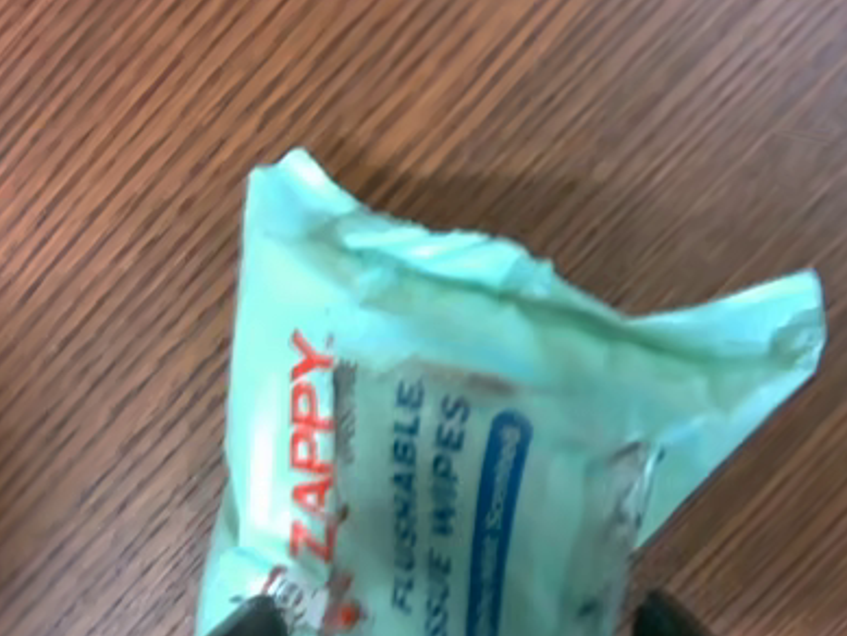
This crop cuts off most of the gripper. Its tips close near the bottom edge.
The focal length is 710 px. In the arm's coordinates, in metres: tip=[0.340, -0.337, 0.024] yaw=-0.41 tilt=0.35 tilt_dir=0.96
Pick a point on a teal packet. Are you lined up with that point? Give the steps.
Teal packet: at (480, 425)
Spot straight below the gripper: (458, 632)
Error right in the picture ≈ 0.002 m
Error up in the picture ≈ 0.030 m
Picture right, in the arm's axes = (cos(yaw), sin(yaw)) = (cos(-0.41), sin(-0.41)) = (0.917, -0.399)
Picture up, in the arm's axes = (-sin(yaw), cos(yaw)) = (0.399, 0.917)
Move = error right * picture right + error up * picture up = 0.002 * (0.917, -0.399) + 0.030 * (0.399, 0.917) = (0.014, 0.027) m
New position = tip + move = (0.340, -0.337) + (0.014, 0.027) = (0.354, -0.310) m
Length of the move = sqrt(0.014^2 + 0.027^2) = 0.030 m
Lined up (within 0.02 m)? 0.030 >= 0.02, so no
